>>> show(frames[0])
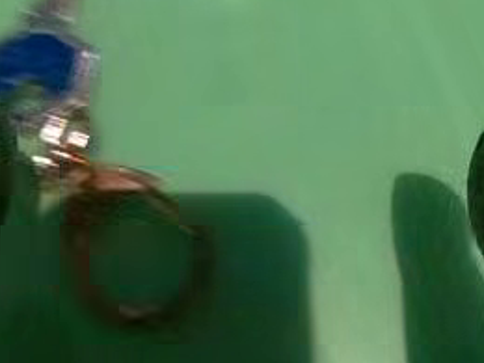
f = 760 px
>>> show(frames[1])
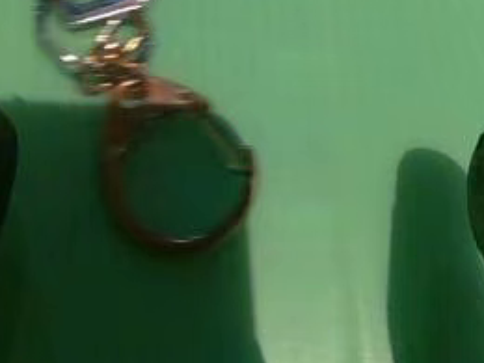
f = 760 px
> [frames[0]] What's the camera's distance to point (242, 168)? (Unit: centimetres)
About 13.0 centimeters
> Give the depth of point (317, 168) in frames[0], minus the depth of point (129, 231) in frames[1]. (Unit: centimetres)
2.0 centimeters
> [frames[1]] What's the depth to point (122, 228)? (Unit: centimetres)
About 11.3 centimeters
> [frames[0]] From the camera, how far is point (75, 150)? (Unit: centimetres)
About 12.7 centimeters
